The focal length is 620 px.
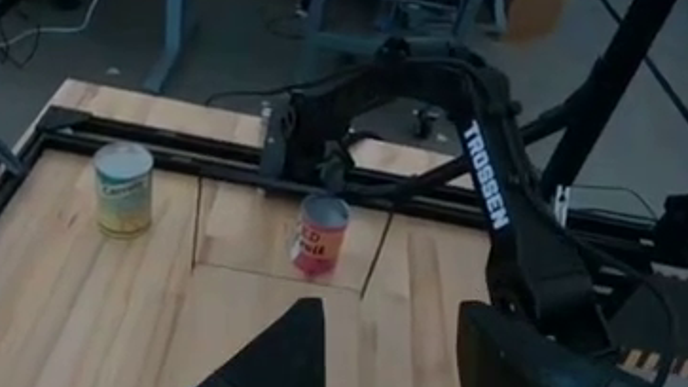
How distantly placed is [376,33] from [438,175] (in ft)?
6.407

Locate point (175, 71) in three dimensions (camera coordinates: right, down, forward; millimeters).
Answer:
(-771, -556, 2844)

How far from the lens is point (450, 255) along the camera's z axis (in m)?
0.889

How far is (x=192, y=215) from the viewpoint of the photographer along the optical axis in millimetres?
833

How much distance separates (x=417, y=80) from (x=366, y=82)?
10.7 cm

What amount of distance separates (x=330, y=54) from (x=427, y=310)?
235.9 centimetres

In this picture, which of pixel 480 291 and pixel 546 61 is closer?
pixel 480 291

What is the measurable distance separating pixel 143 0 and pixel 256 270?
2.944 metres

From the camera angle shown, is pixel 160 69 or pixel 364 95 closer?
pixel 364 95

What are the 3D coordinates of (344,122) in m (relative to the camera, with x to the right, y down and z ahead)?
(0.000, -0.089, 0.784)

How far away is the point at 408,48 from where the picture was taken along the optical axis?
0.590 metres

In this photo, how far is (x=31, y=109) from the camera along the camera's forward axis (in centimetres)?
240.4

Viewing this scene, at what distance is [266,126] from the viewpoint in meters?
1.024

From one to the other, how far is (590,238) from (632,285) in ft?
0.394

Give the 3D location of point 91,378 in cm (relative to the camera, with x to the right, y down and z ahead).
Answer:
(-25.6, 18.8, 61.3)

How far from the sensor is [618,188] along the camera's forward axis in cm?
280.5

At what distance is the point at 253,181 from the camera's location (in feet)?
2.975

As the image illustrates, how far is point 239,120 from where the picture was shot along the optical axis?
3.390 ft

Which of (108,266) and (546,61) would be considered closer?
(108,266)

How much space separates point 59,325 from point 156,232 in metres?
0.178

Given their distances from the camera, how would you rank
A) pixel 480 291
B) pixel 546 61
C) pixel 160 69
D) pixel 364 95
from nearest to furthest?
1. pixel 364 95
2. pixel 480 291
3. pixel 160 69
4. pixel 546 61

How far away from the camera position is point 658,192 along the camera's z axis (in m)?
2.881

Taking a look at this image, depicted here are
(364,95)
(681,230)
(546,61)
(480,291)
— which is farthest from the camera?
(546,61)
